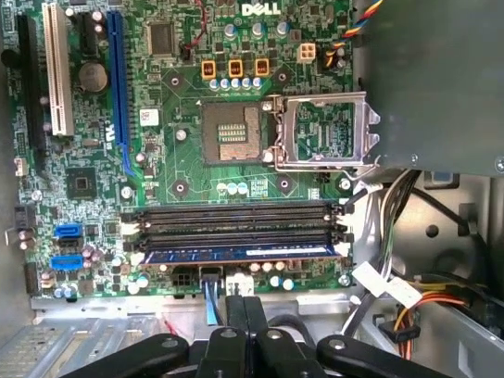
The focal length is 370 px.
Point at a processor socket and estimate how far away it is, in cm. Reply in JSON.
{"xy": [234, 136], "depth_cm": 26.2}
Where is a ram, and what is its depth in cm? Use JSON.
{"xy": [239, 254], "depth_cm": 25.3}
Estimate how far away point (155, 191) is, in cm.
26.8
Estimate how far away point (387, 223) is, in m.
0.260
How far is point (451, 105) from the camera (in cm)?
16.2
